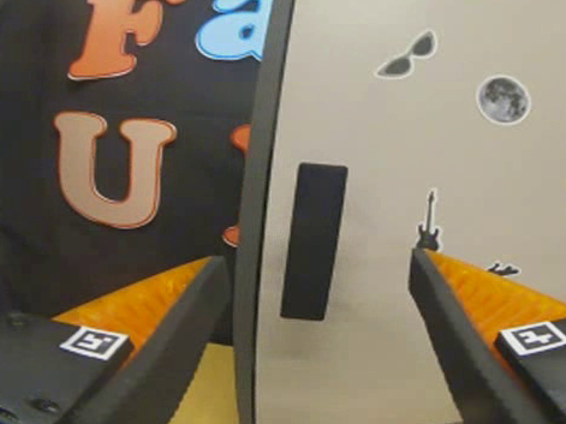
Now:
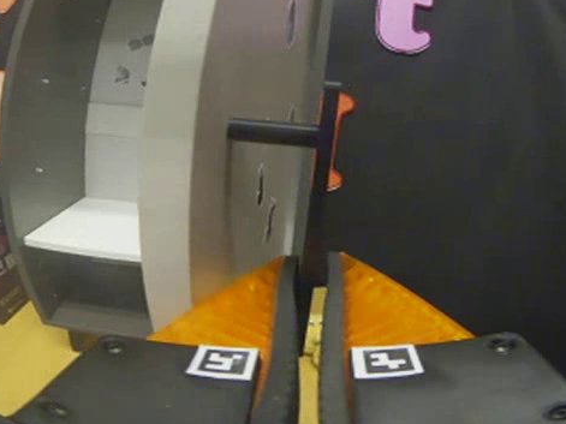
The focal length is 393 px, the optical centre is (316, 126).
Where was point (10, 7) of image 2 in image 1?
[152, 39]
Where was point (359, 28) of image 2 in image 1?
out of view
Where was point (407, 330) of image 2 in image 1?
on the gripper
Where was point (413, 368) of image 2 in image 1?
on the gripper
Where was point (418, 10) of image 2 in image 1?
out of view
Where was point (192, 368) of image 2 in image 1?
on the gripper
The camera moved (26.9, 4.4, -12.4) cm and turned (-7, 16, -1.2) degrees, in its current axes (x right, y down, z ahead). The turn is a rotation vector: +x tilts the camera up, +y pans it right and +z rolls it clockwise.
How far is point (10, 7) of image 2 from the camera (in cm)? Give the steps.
In image 1: (152, 39)
Lens distortion: too large to triangulate
Estimated depth ≈ 78.9 cm
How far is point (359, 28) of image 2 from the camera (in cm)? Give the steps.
In image 1: out of view, so can't triangulate
Estimated depth ≈ 99.5 cm
